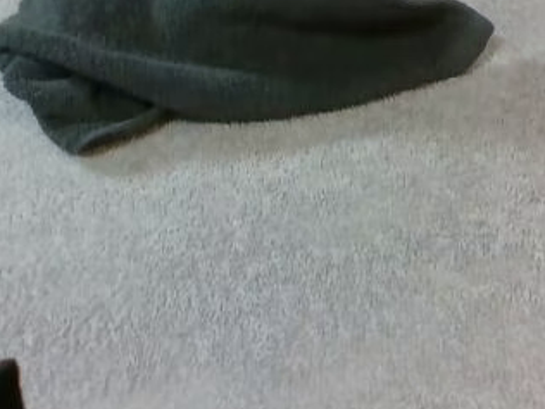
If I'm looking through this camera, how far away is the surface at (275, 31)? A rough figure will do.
The surface at (275, 31) sits about 47 centimeters away.
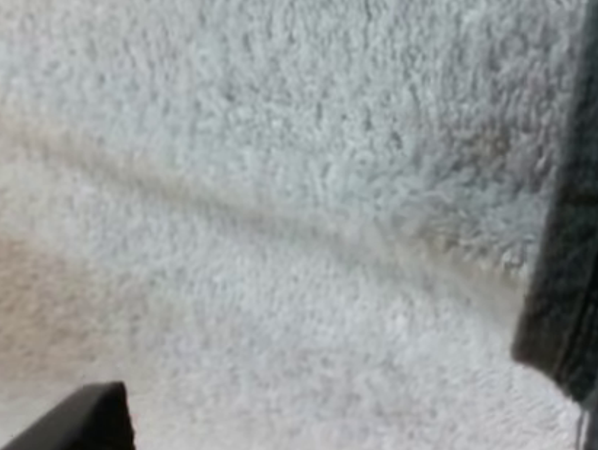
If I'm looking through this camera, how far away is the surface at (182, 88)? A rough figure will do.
The surface at (182, 88) sits about 21 centimeters away.
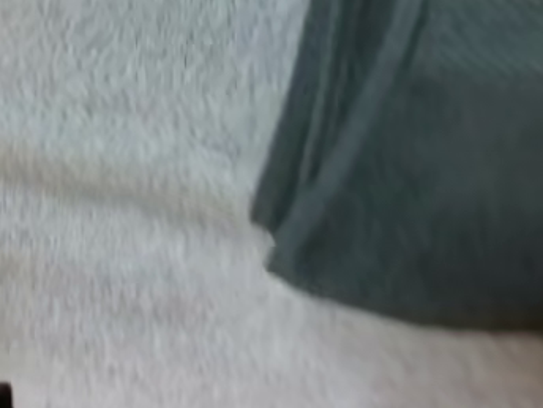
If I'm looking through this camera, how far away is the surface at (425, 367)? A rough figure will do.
The surface at (425, 367) sits about 28 centimeters away.
